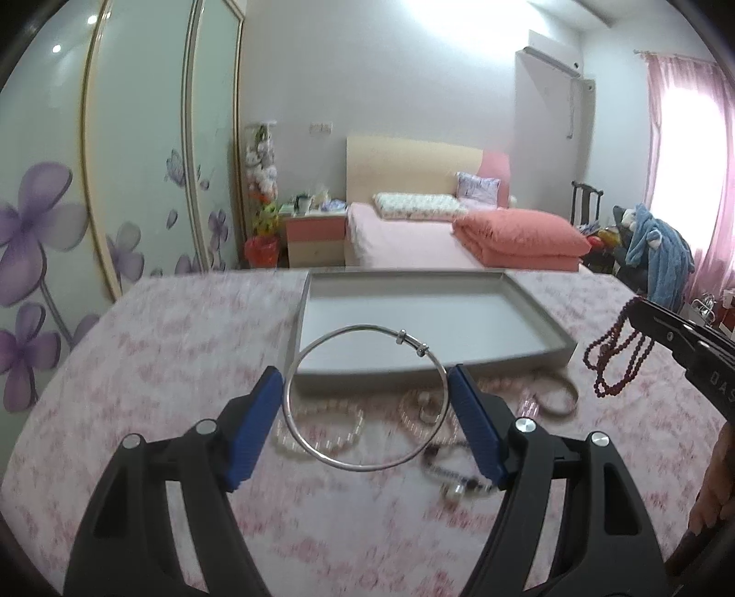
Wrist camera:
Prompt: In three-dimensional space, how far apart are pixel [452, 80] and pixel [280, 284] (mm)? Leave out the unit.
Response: 2458

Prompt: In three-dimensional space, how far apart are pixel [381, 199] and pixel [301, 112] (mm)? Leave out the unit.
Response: 984

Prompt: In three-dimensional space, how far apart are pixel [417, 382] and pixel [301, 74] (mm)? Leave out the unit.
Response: 2408

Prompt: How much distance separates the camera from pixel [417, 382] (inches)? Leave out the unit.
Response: 10.4

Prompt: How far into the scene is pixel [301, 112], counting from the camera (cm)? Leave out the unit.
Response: 184.1

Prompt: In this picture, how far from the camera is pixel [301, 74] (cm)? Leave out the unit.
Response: 167.1

